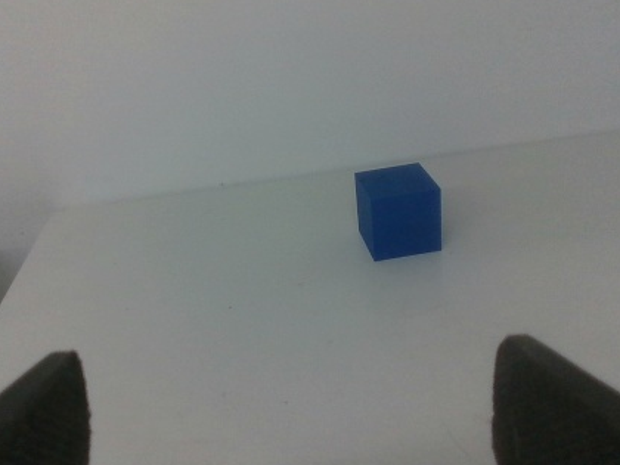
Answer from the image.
distance left right from fingers to the blue cube (mm)? Just the number. Use signs: + is left.
-87
Advance the TCP 150 millimetres along its approach direction: would it remain short of the blue cube?
yes
